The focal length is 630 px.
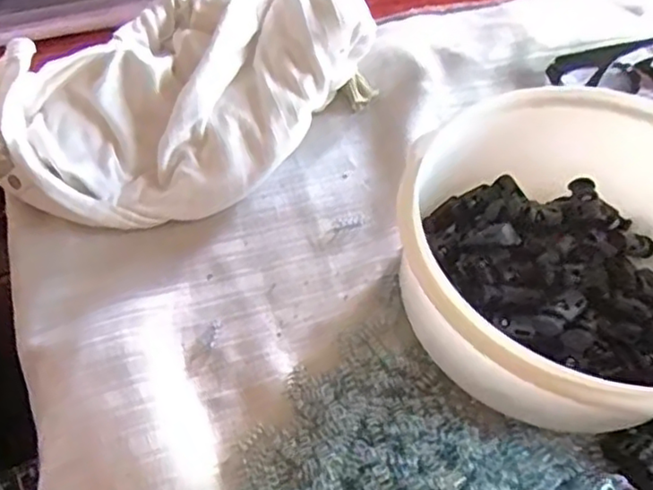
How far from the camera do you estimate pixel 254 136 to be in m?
0.370

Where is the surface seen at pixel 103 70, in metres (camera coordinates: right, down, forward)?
(-0.133, -0.105, 0.361)

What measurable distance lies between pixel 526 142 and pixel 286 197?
0.136 m

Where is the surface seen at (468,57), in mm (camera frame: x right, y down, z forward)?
(91, -125, 445)

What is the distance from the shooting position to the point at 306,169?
40.6 cm

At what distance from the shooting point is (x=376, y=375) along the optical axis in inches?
12.88

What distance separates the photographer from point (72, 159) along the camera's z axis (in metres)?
0.354

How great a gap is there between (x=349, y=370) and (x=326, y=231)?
3.53 inches

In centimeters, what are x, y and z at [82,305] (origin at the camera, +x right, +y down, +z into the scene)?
(-13.5, 3.4, 33.3)

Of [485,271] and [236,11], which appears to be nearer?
[485,271]

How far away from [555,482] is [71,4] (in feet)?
1.503

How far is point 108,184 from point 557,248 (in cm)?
24.1

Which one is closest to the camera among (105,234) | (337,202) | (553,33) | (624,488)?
(624,488)

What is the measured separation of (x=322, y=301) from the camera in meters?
0.354

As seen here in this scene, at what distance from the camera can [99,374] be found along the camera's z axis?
303 millimetres

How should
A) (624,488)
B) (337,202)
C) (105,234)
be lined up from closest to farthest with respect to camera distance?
(624,488) < (105,234) < (337,202)

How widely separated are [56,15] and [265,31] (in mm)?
198

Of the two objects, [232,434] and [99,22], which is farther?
[99,22]

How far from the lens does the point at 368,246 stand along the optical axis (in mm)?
376

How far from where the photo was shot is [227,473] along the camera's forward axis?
29.7 cm

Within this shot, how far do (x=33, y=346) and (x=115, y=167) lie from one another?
0.116 meters

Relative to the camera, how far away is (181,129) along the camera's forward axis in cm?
36.3

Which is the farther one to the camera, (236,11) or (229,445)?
(236,11)
